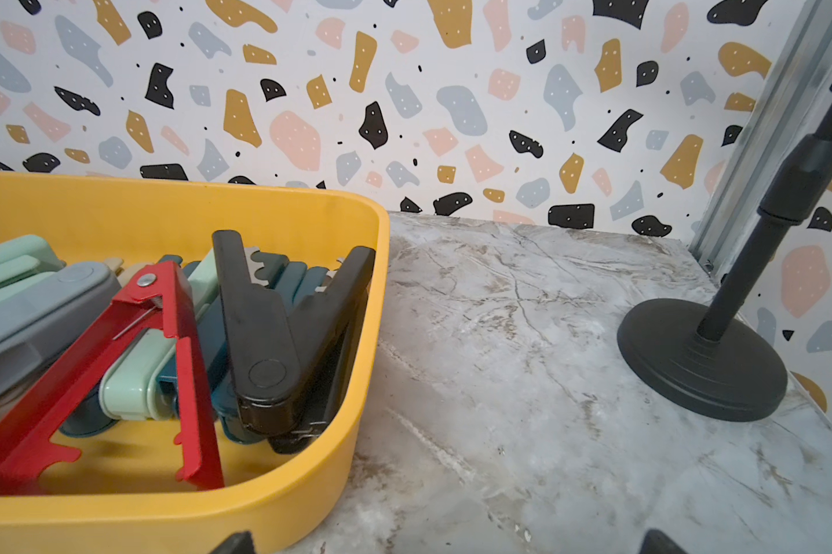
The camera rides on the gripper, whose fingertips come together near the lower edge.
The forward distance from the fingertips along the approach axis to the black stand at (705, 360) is 17.7cm.
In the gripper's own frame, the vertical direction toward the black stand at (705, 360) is down.
